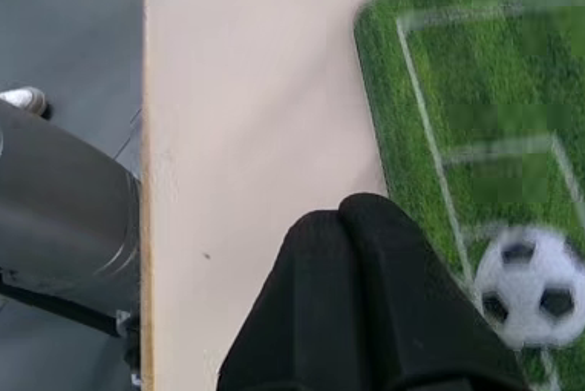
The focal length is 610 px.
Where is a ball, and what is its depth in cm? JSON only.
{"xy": [536, 287], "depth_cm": 12.7}
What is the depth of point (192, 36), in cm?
17.9
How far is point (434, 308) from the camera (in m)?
0.066
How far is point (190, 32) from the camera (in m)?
0.179
